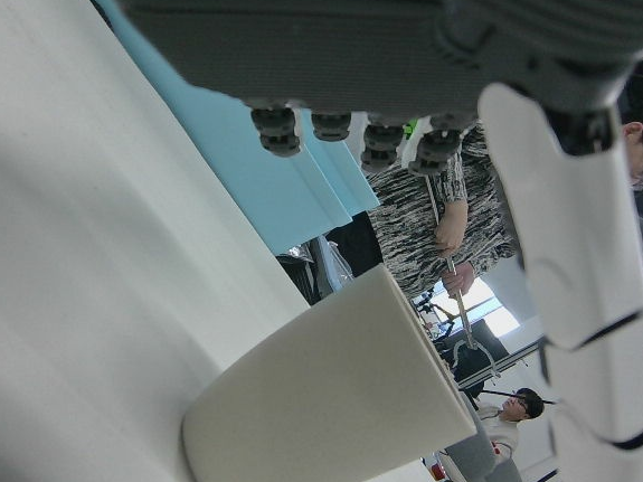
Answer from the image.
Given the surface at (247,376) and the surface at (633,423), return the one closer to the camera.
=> the surface at (633,423)
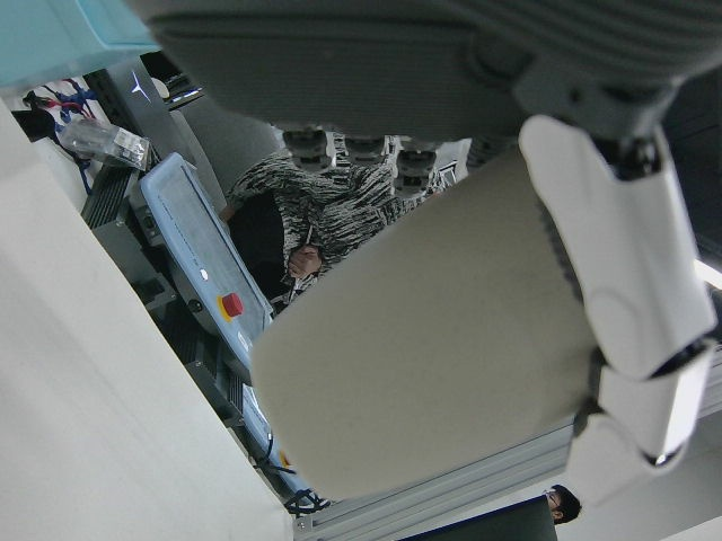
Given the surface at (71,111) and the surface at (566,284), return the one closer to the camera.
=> the surface at (566,284)
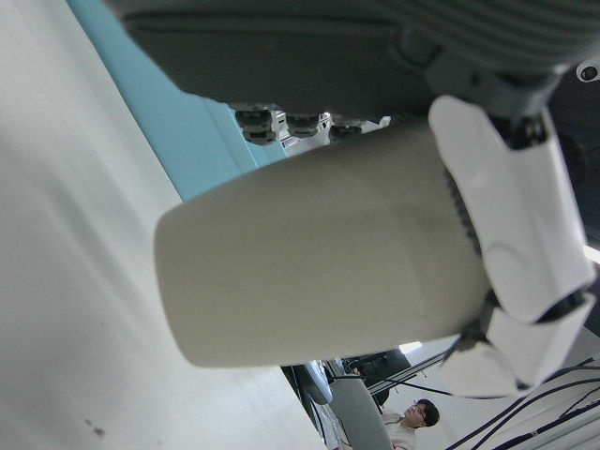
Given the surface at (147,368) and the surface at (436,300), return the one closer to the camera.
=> the surface at (436,300)
